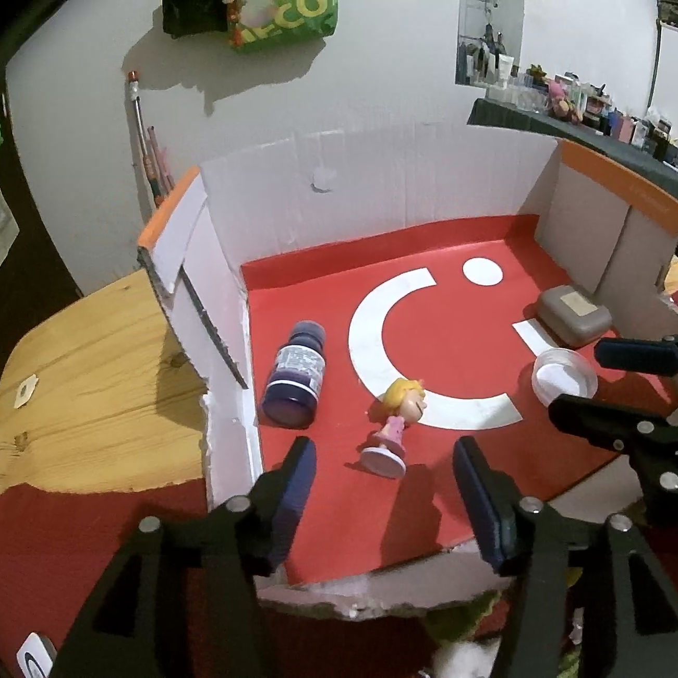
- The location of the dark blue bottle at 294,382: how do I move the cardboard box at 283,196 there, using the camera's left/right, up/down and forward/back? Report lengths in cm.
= 2.3 to the right / 11.7 down / 3.4 back
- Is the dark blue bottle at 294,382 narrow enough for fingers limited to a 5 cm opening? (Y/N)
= Y
